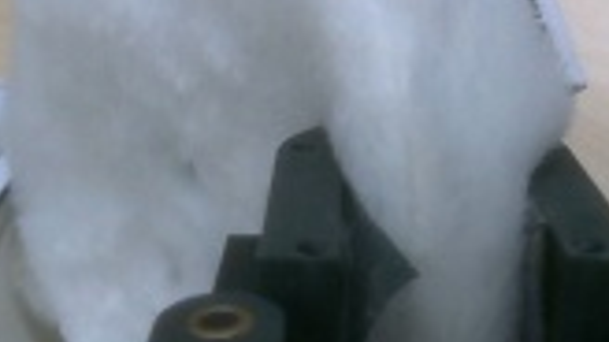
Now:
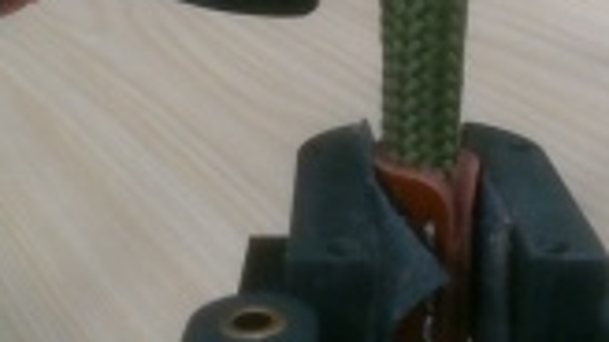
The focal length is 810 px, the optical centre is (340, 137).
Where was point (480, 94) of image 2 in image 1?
out of view
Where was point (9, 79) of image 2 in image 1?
out of view
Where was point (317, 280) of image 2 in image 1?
on the gripper
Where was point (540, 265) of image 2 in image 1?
on the gripper
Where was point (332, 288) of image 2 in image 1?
on the gripper
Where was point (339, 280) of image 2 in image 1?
on the gripper
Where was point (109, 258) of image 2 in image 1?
out of view
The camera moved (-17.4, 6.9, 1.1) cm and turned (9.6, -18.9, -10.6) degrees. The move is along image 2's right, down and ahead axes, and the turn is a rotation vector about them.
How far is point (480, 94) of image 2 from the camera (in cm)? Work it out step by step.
In image 1: out of view, so can't triangulate
Depth by eye ≈ 32.1 cm
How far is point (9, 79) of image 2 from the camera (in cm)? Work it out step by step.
In image 1: out of view, so can't triangulate
Depth by eye ≈ 38.5 cm
